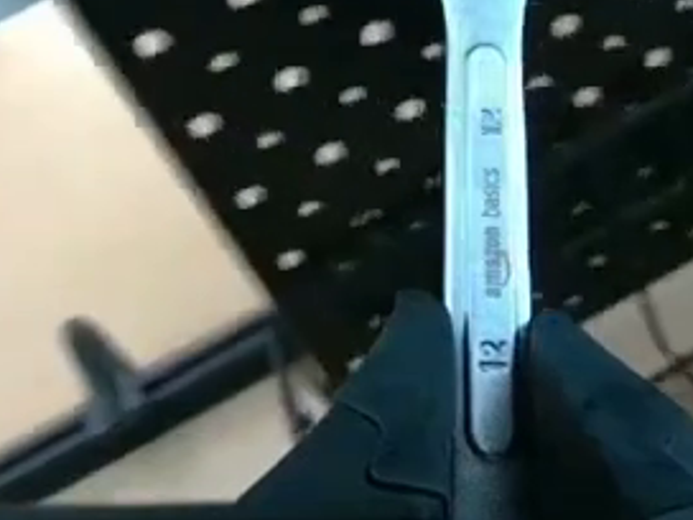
As the crow flies, the spot at pixel (268, 442) to the silver wrench at pixel (482, 177) is 26.0 cm.
The silver wrench at pixel (482, 177) is at a depth of 10.9 cm.
The spot at pixel (653, 172) is at a depth of 26.6 cm.
Measured from the camera, the spot at pixel (332, 276) is 25.3 cm away.
From the viewpoint of this photo, the spot at pixel (383, 14) is 21.2 cm away.
